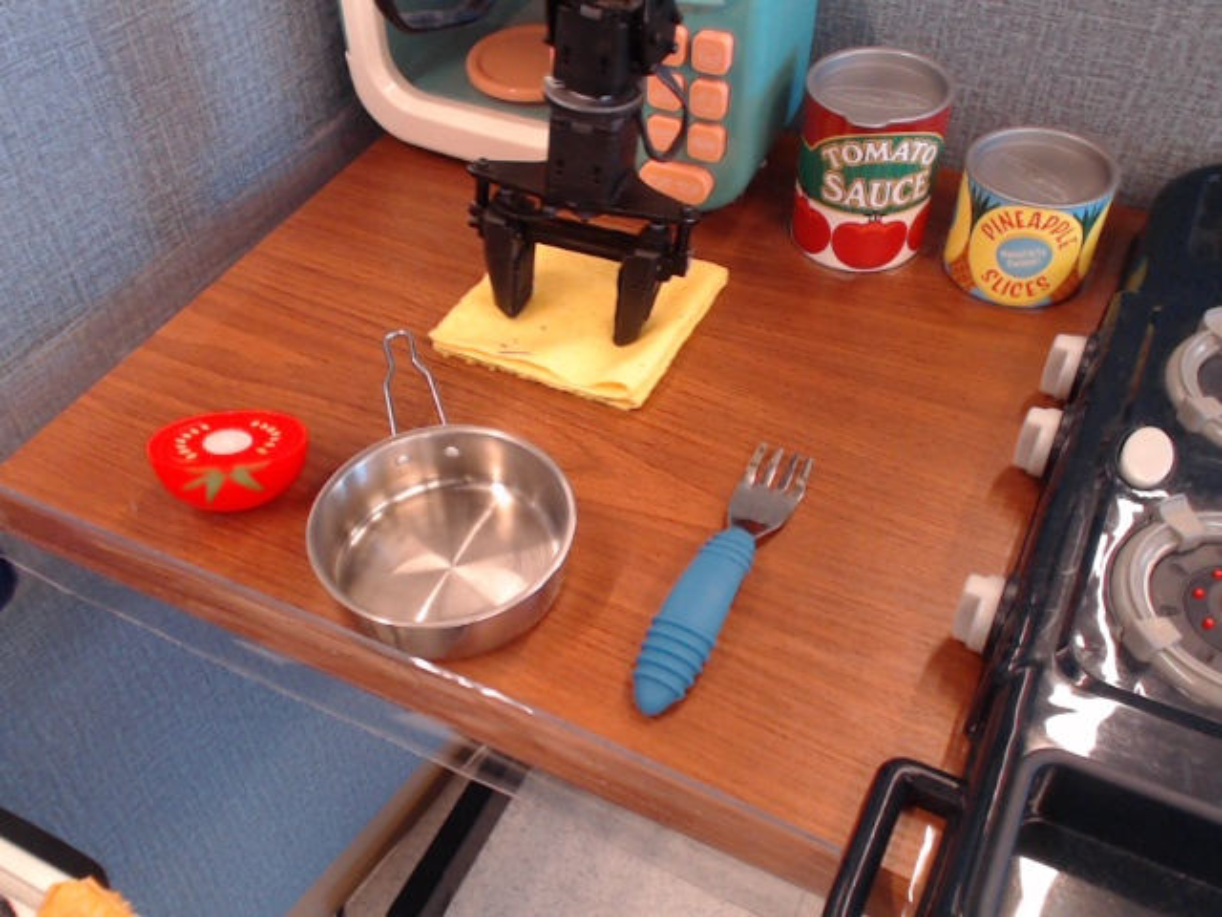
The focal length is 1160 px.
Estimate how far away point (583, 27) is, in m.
0.45
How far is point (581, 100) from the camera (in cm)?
46.1
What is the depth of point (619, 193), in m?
0.50
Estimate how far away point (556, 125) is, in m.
0.48
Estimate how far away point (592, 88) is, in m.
0.46
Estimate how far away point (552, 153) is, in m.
0.48
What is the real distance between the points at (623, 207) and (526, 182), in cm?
4.4
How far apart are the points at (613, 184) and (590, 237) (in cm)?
2.7
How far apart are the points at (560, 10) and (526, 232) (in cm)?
10.1
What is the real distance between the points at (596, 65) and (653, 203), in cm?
6.5
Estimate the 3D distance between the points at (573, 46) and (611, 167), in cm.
5.1
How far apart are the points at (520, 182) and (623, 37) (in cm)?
8.1
